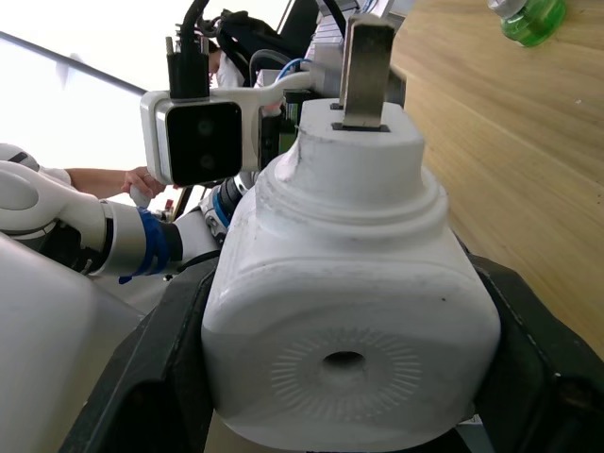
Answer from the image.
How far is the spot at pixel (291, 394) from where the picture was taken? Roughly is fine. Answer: 8 centimeters
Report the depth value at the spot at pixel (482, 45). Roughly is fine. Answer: 38 centimeters
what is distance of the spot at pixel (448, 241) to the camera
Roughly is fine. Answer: 7 centimeters
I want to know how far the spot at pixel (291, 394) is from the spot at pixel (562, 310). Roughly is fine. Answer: 24 centimeters
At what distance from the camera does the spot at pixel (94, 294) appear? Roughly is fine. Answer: 24 centimeters
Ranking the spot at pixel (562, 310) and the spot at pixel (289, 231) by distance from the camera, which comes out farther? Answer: The spot at pixel (562, 310)
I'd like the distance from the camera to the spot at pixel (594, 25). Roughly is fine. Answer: 28 centimeters
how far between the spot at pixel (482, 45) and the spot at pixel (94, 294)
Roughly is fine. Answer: 42 centimeters
